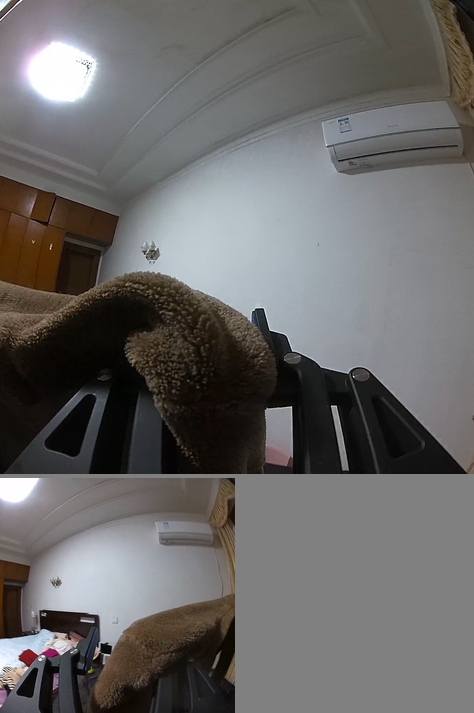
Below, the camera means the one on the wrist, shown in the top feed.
<question>How do the garment at pixel (195, 350) and pixel (363, 234) compare, which is closer to the camera? Reply in plain English.</question>
<answer>Between the garment at pixel (195, 350) and pixel (363, 234), the one more in the foreground is the garment at pixel (195, 350).</answer>
<question>how far away is pixel (106, 133) from the camera in this shot
Reply in plain English.</question>
<answer>Pixel (106, 133) sits 210 cm from the camera.</answer>
<question>How far from the camera would you say pixel (141, 92) is? Reply in plain English.</question>
<answer>The estimated depth of pixel (141, 92) from the camera is 161 cm.</answer>
<question>Is pixel (62, 172) less than 410 cm out from the lens?</question>
<answer>yes</answer>
